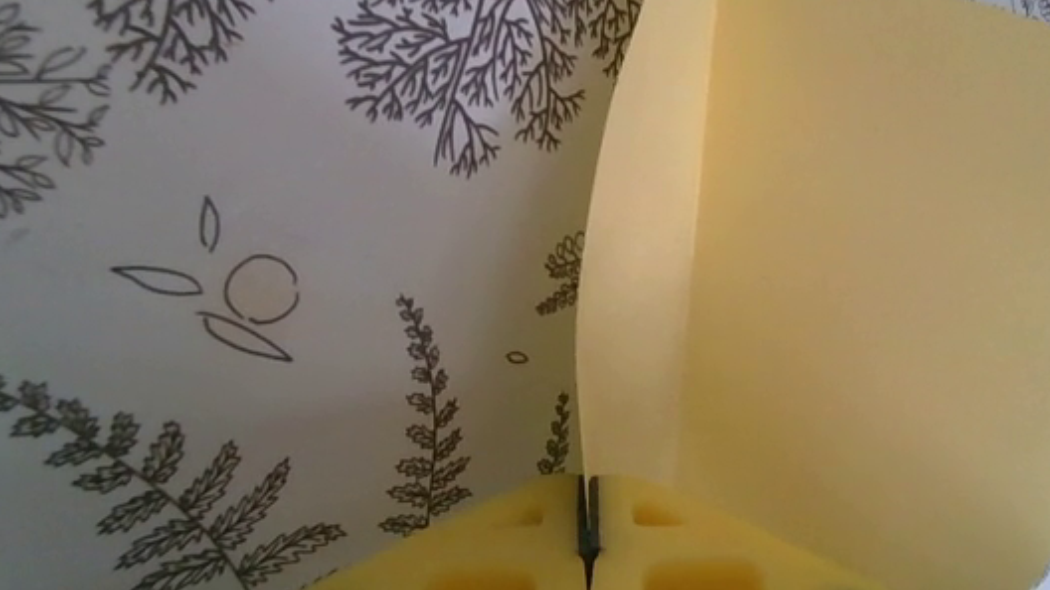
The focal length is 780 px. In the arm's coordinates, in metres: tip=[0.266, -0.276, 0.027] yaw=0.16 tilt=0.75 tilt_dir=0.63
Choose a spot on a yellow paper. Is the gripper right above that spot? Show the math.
Yellow paper: pixel (931, 308)
Spot straight below the gripper: (528, 477)
Offset right in the picture ≈ 0.041 m
Offset up in the picture ≈ 0.022 m
Picture right, in the arm's axes = (cos(yaw), sin(yaw)) = (cos(0.16), sin(0.16)) = (0.987, 0.159)
Picture up, in the arm's axes = (-sin(yaw), cos(yaw)) = (-0.159, 0.987)
Move = offset right · picture right + offset up · picture up = 0.041 · (0.987, 0.159) + 0.022 · (-0.159, 0.987) = (0.037, 0.028) m
Goal = tip + move = (0.266, -0.276) + (0.037, 0.028) = (0.303, -0.248) m
Length of the move = √(0.037² + 0.028²) = 0.046 m
Lined up (within 0.02 m)? 0.046 ≥ 0.02, so no
